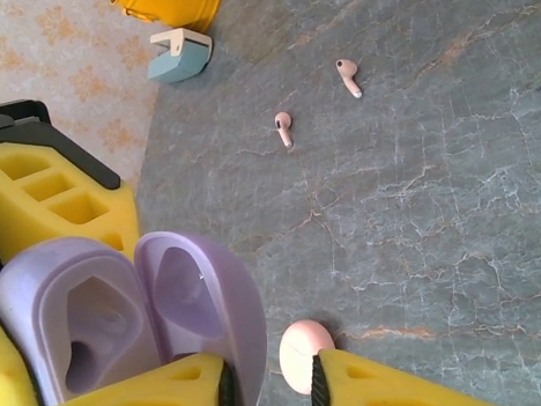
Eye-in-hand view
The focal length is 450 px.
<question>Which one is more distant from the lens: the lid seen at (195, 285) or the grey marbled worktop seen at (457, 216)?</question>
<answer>The grey marbled worktop</answer>
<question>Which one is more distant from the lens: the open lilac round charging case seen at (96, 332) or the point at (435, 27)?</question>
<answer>The point at (435, 27)</answer>
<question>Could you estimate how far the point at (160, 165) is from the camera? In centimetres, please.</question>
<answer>65.6 centimetres</answer>
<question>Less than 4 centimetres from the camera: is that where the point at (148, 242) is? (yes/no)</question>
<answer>No</answer>
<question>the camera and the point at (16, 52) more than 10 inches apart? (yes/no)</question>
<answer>Yes</answer>
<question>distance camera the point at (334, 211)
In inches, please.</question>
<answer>13.2 inches</answer>
